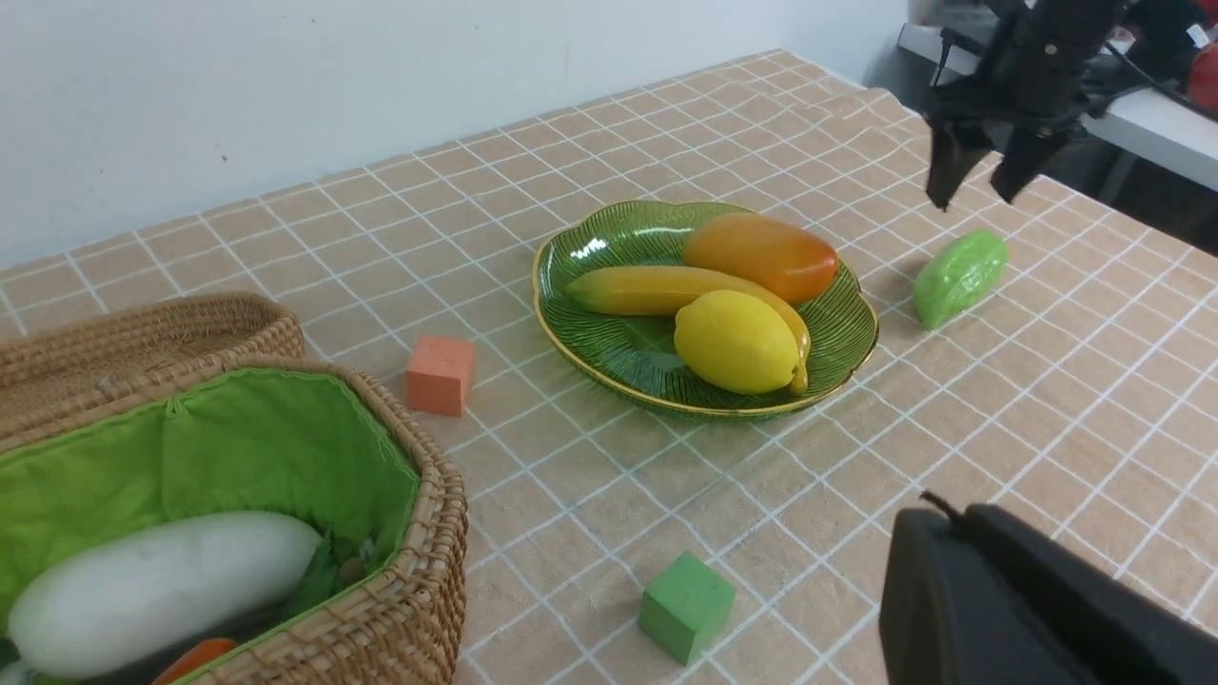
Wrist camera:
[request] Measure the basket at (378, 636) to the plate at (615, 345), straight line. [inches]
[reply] Approx. 13.7 inches
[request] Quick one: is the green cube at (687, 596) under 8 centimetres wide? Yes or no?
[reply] Yes
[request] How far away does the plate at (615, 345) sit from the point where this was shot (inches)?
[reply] Approx. 25.0 inches
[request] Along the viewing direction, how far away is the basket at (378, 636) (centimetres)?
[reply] Approx. 31.9 centimetres
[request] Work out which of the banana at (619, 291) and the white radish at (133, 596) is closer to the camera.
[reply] The white radish
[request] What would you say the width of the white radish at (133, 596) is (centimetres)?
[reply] Approx. 5.2 centimetres
